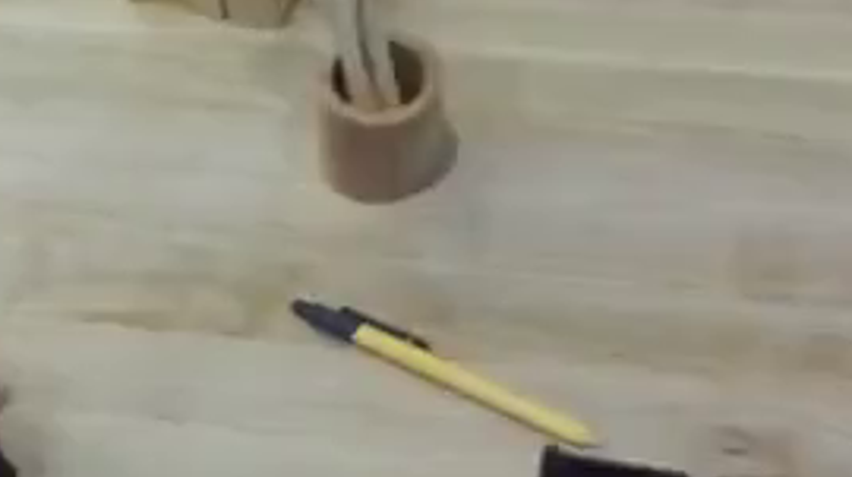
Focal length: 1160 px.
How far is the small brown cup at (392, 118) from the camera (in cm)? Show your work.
Physical size ~ 5.5 cm
Endpoints: (321, 134), (442, 108)
Size in the image = sqrt((442 - 321)**2 + (134 - 108)**2) = 124 px
Depth = focal length * physical size / size in the image = 1160 * 5.5 / 124 = 51.5 cm
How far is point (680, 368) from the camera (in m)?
0.506
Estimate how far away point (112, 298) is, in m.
0.543
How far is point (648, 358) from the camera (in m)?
0.509
